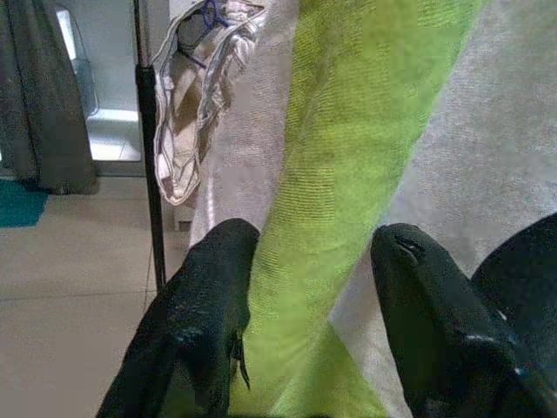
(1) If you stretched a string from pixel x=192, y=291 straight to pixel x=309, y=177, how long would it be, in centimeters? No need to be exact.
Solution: 3 cm
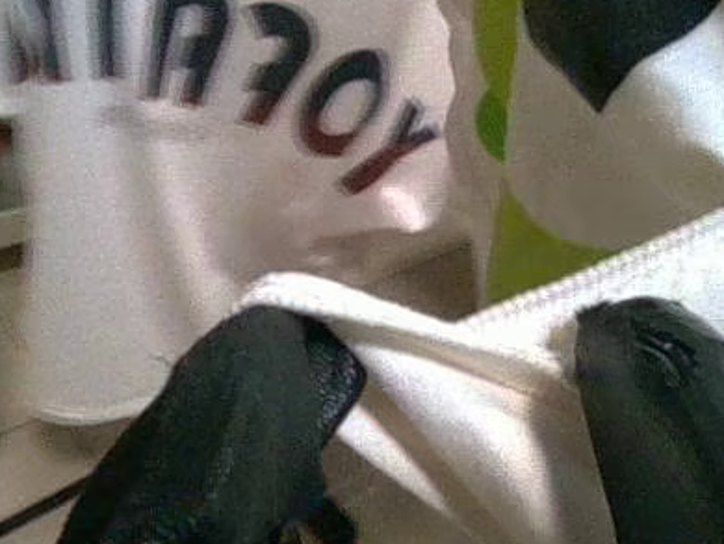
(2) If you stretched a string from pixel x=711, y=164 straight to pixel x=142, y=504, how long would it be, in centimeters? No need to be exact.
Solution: 10 cm
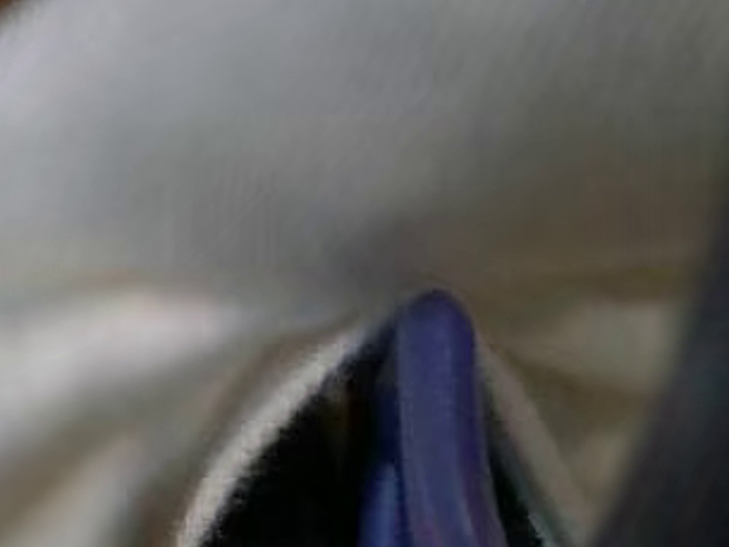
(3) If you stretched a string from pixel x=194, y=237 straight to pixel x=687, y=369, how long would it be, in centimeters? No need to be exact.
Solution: 4 cm
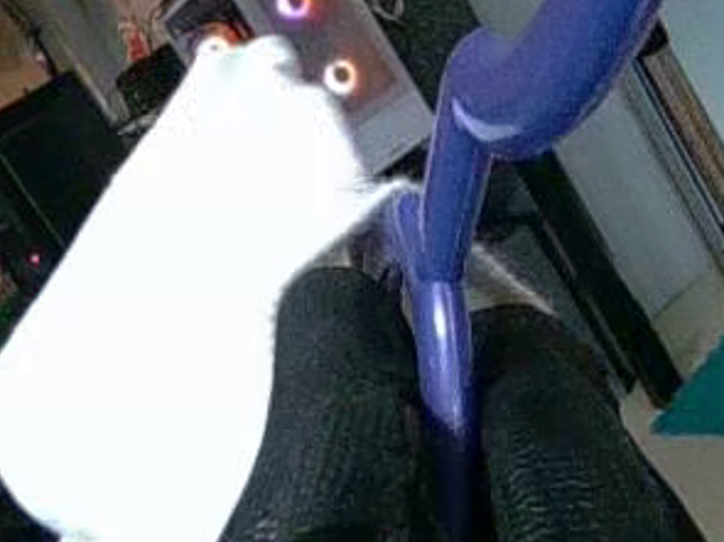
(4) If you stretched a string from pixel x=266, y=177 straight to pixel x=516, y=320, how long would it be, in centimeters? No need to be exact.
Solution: 6 cm
